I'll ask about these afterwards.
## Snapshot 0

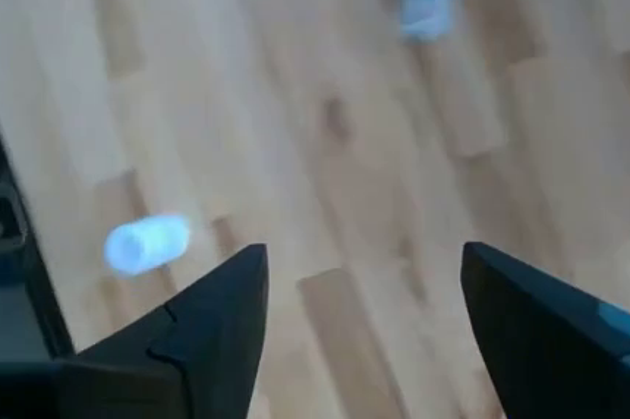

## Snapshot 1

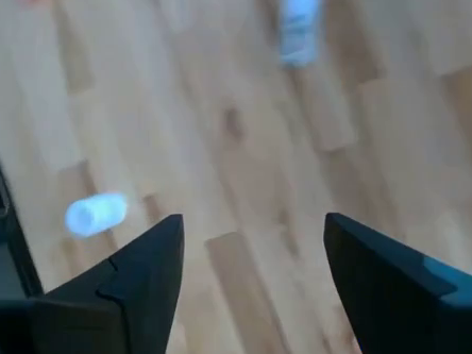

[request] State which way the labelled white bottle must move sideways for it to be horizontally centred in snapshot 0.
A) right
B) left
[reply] A)
